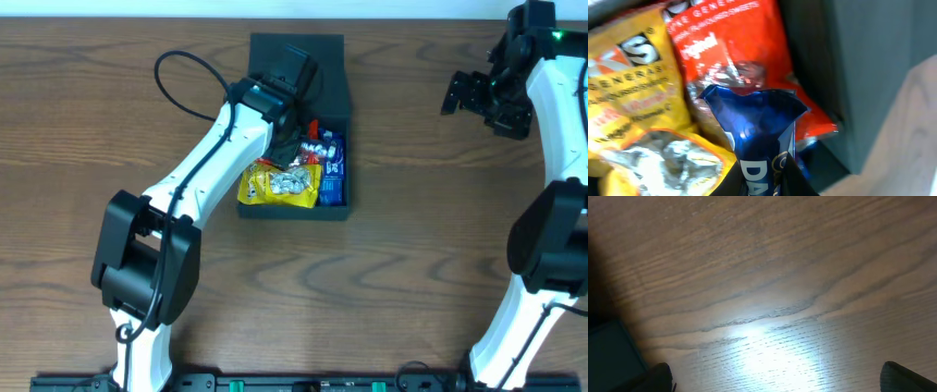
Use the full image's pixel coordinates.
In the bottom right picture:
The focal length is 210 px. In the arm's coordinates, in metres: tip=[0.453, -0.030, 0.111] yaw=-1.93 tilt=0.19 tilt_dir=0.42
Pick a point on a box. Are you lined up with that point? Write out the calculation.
Box: pixel (597, 361)
Spot straight below the gripper: (790, 301)
Gap right in the image ≈ -0.192 m
Gap up in the image ≈ -0.059 m
Image right, in the arm's axes = (cos(yaw), sin(yaw)) = (cos(-1.93), sin(-1.93)) = (-0.352, -0.936)
Image up, in the arm's axes = (-sin(yaw), cos(yaw)) = (0.936, -0.352)
Move = gap right · image right + gap up · image up = -0.192 · (-0.352, -0.936) + (-0.059) · (0.936, -0.352) = (0.012, 0.200) m
New position = tip + move = (0.453, -0.030) + (0.012, 0.200) = (0.465, 0.170) m
Distance to move = √(0.012² + 0.200²) = 0.200 m
Lined up (within 0.02 m)? 0.200 ≥ 0.02, so no
